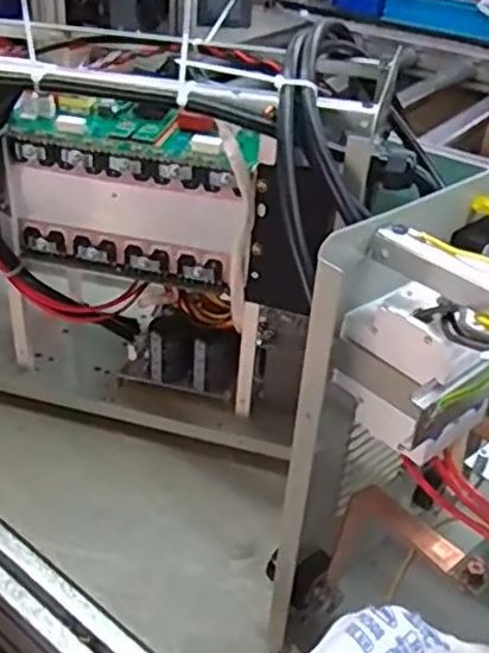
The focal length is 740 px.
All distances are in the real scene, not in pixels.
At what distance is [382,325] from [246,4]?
6.469 ft

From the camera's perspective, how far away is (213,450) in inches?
25.78

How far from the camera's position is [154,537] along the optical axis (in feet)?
1.89

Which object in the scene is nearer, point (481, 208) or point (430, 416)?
point (430, 416)

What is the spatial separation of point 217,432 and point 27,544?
0.601 feet

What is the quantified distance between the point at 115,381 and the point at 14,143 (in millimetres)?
240

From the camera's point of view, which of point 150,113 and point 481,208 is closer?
point 481,208

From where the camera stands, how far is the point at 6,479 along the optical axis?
613 millimetres

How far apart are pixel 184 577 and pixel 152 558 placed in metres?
0.03

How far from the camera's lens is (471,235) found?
408 mm

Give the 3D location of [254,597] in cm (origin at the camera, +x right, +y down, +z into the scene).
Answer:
(0.6, 19.4, 53.9)

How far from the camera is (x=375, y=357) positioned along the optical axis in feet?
1.20

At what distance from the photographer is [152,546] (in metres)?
0.57

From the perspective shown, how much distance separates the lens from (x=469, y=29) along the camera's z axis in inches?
74.64

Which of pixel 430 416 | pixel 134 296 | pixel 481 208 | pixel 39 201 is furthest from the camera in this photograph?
pixel 39 201

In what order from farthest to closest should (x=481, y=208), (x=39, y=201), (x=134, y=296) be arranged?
1. (x=39, y=201)
2. (x=134, y=296)
3. (x=481, y=208)

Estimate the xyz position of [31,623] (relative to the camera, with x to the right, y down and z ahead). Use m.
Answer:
(-0.148, 0.206, 0.509)

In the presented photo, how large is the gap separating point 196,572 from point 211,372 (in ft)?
0.58

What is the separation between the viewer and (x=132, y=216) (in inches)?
39.83

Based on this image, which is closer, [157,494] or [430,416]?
[430,416]

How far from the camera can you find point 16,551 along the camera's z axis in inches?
22.11

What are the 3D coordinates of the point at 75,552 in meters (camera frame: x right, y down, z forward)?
(-0.130, 0.172, 0.561)

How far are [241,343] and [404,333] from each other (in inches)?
11.28
